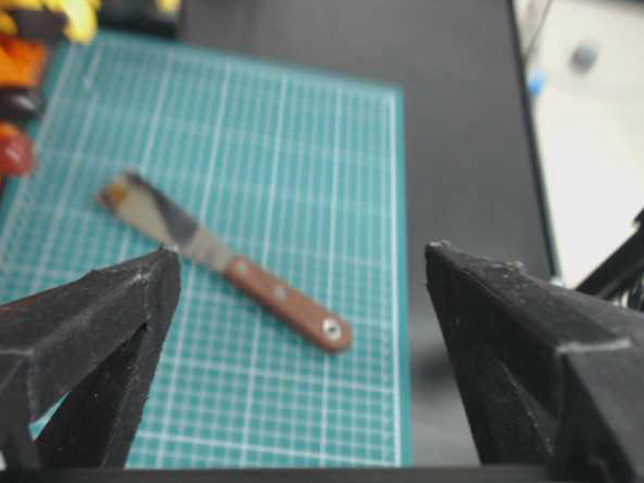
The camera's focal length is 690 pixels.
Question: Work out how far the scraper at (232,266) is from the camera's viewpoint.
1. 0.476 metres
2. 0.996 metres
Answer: 1

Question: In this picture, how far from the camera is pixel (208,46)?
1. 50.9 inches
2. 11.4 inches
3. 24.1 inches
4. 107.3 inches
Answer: 3

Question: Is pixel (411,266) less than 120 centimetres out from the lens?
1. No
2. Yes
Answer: 2

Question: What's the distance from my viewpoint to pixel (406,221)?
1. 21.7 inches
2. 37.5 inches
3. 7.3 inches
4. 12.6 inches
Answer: 1

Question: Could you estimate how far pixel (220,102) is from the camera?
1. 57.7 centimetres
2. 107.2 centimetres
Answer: 1

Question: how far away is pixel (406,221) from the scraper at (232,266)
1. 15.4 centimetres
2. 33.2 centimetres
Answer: 1

